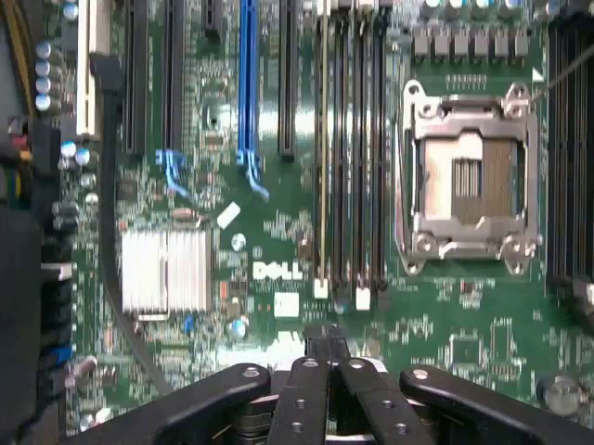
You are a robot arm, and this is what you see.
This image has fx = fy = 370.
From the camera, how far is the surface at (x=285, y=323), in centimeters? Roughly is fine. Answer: 20 centimeters, roughly.
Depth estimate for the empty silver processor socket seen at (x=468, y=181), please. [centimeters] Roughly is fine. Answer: That's 19 centimeters.
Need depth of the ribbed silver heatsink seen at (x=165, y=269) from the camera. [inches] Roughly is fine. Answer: Estimated at 7 inches.
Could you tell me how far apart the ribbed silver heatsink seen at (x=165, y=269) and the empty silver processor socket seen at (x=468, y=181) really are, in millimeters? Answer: Best guess: 165 millimeters.
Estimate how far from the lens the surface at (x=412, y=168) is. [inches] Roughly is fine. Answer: Roughly 8 inches from the viewpoint.
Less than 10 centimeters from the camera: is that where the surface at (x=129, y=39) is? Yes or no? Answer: no
